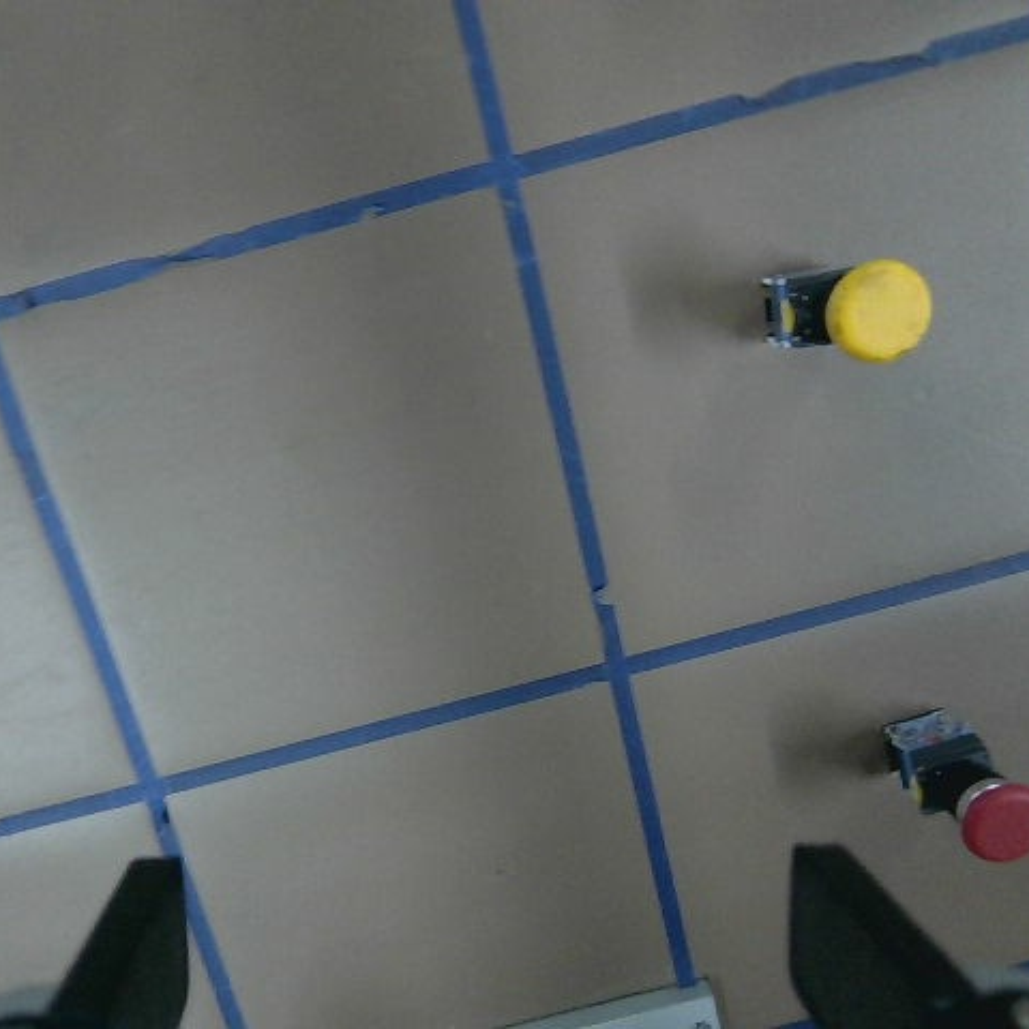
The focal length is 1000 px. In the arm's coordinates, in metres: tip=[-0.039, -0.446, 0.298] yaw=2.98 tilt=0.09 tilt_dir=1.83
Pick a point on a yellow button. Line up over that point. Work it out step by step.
Yellow button: pixel (882, 299)
Spot straight below the gripper: (408, 510)
Gap right in the image ≈ 0.175 m
Gap up in the image ≈ 0.090 m
Image right, in the arm's axes = (cos(yaw), sin(yaw)) = (cos(2.98), sin(2.98)) = (-0.987, 0.161)
Image up, in the arm's axes = (-sin(yaw), cos(yaw)) = (-0.161, -0.987)
Move = gap right × image right + gap up × image up = 0.175 × (-0.987, 0.161) + 0.090 × (-0.161, -0.987) = (-0.187, -0.061) m
Target = tip + move = (-0.039, -0.446) + (-0.187, -0.061) = (-0.226, -0.507) m
Length of the move = √((-0.187)² + (-0.061)²) = 0.197 m
Lined up before moving (within 0.02 m)? 0.197 ≥ 0.02, so no
